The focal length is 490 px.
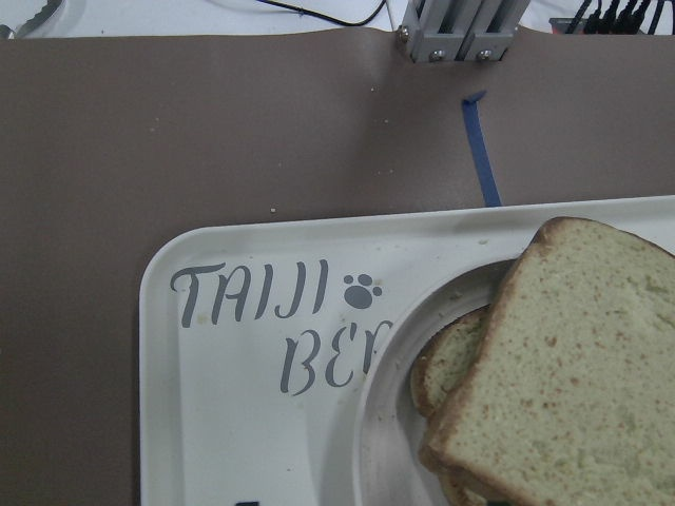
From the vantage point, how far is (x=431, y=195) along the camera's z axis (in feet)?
0.95

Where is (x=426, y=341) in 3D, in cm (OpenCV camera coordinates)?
(4.4, 4.2, 24.3)

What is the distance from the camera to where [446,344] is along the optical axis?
0.757 ft

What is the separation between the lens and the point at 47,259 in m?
0.24

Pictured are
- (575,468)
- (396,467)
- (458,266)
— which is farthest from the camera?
(458,266)

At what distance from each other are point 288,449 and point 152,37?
0.26m

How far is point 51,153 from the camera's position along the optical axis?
0.27m

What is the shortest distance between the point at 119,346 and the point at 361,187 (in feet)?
0.50

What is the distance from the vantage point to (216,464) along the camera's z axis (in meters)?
0.22

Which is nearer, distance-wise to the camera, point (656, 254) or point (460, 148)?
point (656, 254)

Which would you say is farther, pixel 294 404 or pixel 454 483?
pixel 294 404

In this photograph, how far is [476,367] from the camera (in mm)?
198

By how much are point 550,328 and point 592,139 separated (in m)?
0.18

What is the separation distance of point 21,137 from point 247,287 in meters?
0.15

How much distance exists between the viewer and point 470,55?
0.33 meters

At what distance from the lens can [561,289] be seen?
0.713ft

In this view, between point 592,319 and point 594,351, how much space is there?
14mm

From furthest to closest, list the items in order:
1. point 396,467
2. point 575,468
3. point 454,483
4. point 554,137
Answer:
point 554,137 > point 396,467 > point 454,483 > point 575,468

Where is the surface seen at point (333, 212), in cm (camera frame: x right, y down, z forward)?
(-0.2, -2.5, 27.7)

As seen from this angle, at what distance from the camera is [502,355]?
20.0cm

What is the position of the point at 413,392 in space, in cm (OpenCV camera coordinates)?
(3.5, 6.4, 22.9)

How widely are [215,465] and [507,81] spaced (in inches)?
11.59
